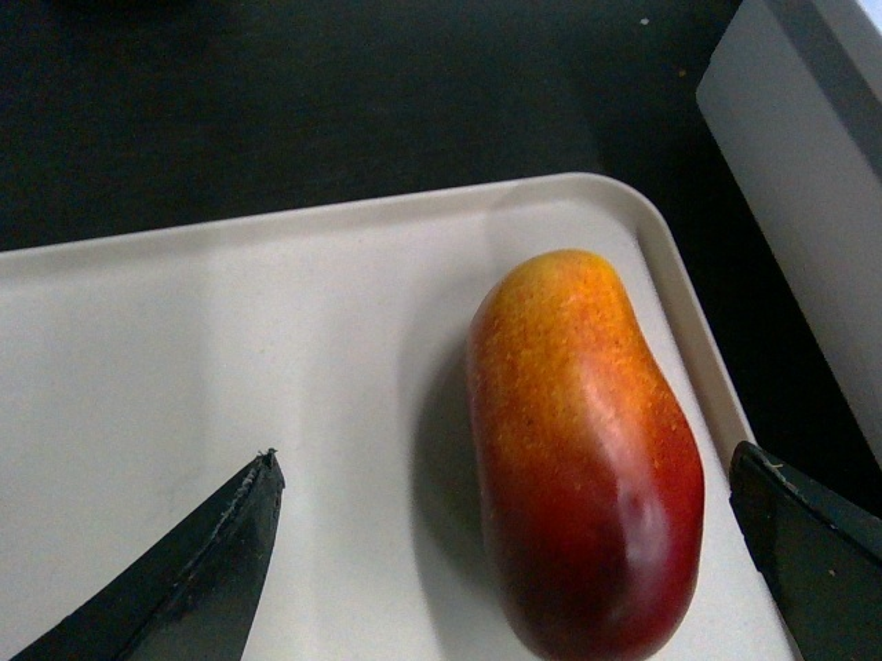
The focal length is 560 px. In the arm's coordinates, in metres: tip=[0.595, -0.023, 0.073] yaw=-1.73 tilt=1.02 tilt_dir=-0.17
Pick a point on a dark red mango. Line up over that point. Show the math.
Dark red mango: at (586, 460)
Spot straight below the gripper: (493, 507)
Gap right in the picture: about 0.023 m
Gap up in the picture: about 0.010 m
Picture right, in the arm's axes = (cos(yaw), sin(yaw)) = (cos(-1.73), sin(-1.73)) = (-0.159, -0.987)
Picture up, in the arm's axes = (-sin(yaw), cos(yaw)) = (0.987, -0.159)
Move = gap right * picture right + gap up * picture up = 0.023 * (-0.159, -0.987) + 0.010 * (0.987, -0.159) = (0.006, -0.024) m
New position = tip + move = (0.595, -0.023) + (0.006, -0.024) = (0.601, -0.047) m
Length of the move = sqrt(0.006^2 + (-0.024)^2) = 0.025 m
Lined up before moving (within 0.02 m)? 0.025 >= 0.02, so no
